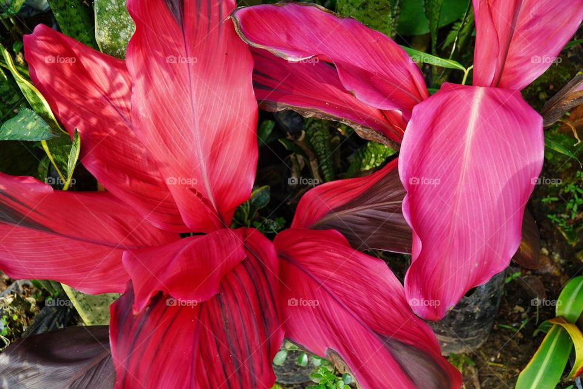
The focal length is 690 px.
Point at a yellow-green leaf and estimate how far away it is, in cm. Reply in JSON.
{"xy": [92, 306], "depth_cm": 80.4}
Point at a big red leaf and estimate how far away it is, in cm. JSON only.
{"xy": [466, 189], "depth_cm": 57.7}
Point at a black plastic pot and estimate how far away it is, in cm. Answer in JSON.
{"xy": [470, 318], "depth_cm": 80.9}
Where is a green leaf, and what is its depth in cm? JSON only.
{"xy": [432, 59], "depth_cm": 67.2}
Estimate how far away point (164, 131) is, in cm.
65.4
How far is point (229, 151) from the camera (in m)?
0.672
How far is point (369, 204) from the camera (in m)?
0.696
